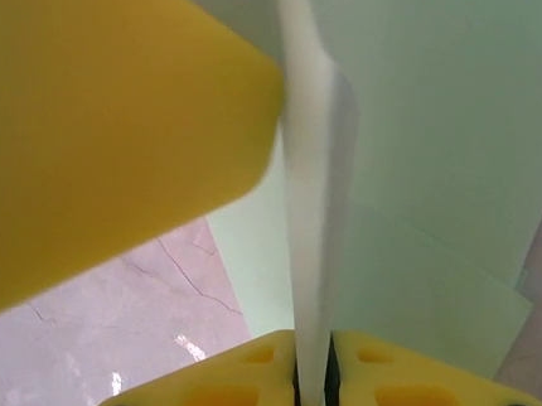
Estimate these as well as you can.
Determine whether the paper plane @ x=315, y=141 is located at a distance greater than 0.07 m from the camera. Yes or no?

yes

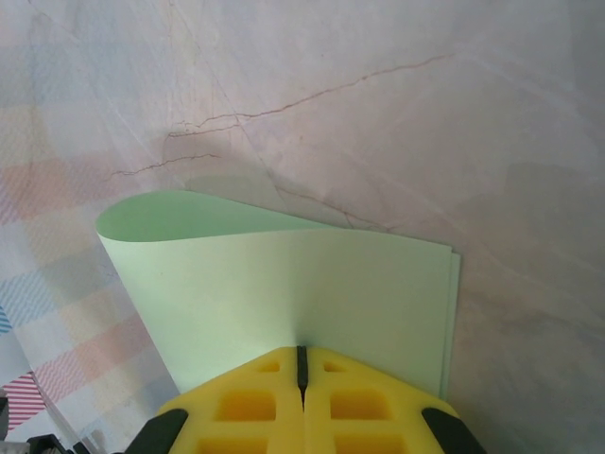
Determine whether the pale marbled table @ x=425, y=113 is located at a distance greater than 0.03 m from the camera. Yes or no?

yes

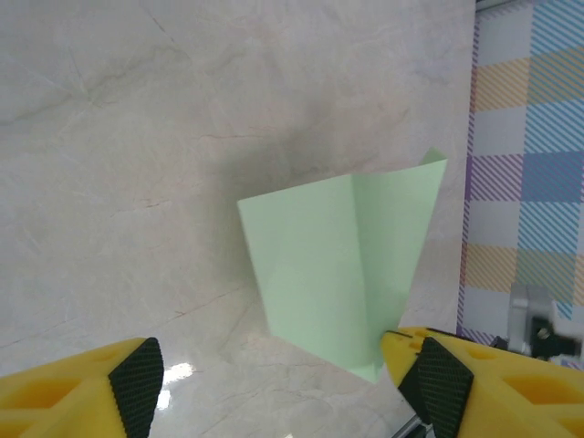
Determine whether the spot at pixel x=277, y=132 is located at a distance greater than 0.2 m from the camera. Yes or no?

yes

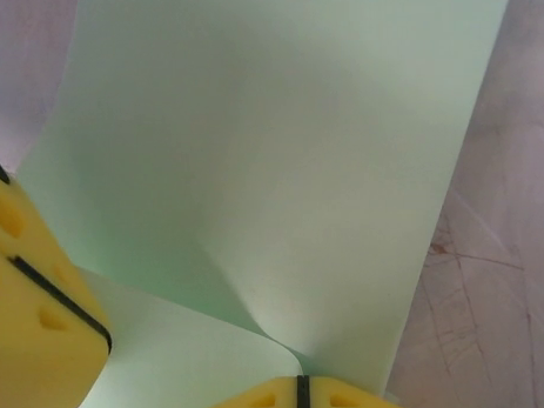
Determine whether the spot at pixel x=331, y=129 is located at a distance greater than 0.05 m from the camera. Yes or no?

yes

